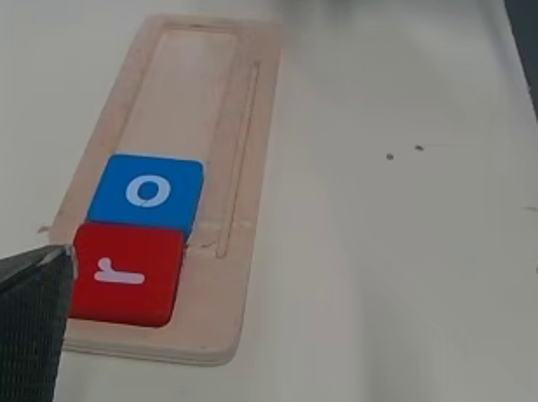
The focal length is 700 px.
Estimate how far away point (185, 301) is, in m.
0.210
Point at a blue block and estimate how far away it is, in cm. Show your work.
Pixel: (152, 192)
Opposite edges: (99, 184), (197, 200)
Size in pixels = √((197 − 99)² + (200 − 184)²) = 99 px
Actual size ≈ 3.4 cm
Depth = focal length × actual size / size in pixels = 700 × 3.4 / 99 = 24.0 cm
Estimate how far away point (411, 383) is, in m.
0.197
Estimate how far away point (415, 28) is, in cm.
33.5
